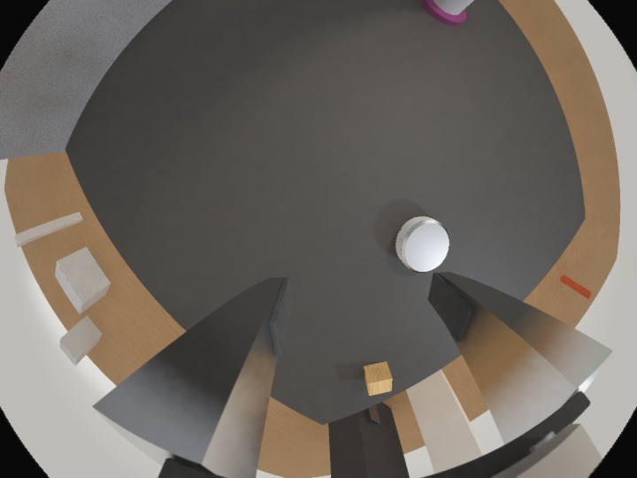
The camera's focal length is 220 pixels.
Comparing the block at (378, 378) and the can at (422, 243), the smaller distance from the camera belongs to the can.
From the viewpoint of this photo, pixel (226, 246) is 13.3 in away.
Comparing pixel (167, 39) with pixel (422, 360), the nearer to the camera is pixel (167, 39).
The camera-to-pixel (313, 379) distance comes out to 17.0 in.
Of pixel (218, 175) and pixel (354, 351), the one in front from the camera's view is pixel (218, 175).
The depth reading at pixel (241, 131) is 11.3 in.
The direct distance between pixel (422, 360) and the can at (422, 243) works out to 12.3 in.
